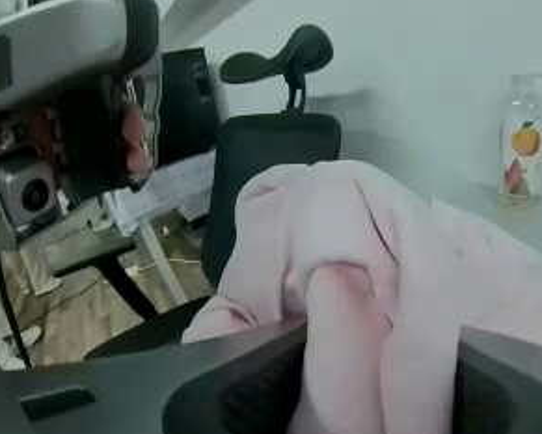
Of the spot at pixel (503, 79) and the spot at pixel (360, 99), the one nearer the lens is the spot at pixel (503, 79).
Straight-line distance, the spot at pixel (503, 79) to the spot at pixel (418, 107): 8.3 inches.
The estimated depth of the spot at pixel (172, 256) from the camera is 92.8 inches.
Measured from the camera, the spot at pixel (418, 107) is 21.4 inches away.
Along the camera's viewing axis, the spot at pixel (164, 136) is 53.1 inches out.
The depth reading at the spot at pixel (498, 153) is 16.6 inches.
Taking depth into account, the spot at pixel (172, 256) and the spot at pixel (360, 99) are 80.9 inches apart.
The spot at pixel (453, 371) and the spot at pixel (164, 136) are 57.3 inches apart.
